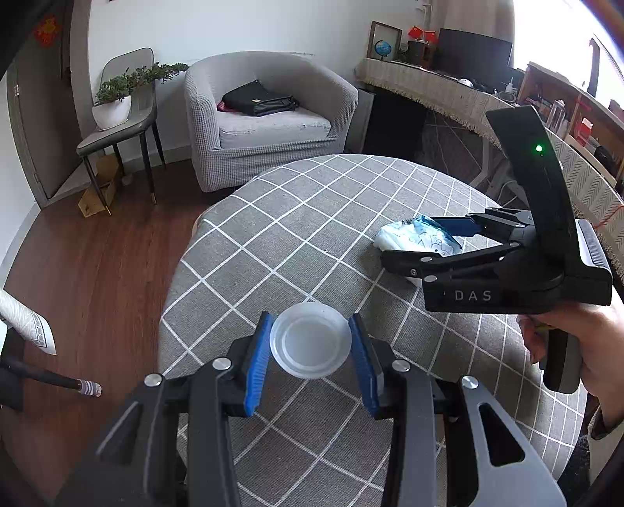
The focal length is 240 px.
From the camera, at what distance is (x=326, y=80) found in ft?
2.827

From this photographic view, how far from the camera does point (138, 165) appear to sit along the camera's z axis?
3.896 ft

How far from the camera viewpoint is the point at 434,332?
150mm

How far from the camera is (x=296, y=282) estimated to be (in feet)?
0.550

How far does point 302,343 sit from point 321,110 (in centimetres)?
110.3

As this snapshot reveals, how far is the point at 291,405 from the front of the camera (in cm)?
11.3

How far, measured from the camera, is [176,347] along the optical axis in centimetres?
12.4

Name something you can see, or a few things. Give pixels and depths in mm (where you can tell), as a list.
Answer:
- potted plant [113,105]
- cloth-covered desk [448,90]: 717 mm
- pack [417,236]: 191 mm
- grey armchair [269,116]: 893 mm
- translucent white plastic cup [311,339]: 111 mm

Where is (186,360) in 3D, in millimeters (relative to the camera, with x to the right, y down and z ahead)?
(-74, 61, 120)

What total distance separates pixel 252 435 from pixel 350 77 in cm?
175.7

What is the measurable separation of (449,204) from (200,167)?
870mm

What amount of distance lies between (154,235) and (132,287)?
0.266m

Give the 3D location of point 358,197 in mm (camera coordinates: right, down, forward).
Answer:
(52, -65, 247)

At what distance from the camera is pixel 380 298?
0.166 metres

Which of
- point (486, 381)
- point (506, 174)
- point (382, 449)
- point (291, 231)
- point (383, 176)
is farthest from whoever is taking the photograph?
point (506, 174)

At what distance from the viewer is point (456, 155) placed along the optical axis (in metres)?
1.204

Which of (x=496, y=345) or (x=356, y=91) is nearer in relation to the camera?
(x=496, y=345)

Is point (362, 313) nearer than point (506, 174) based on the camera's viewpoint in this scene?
Yes
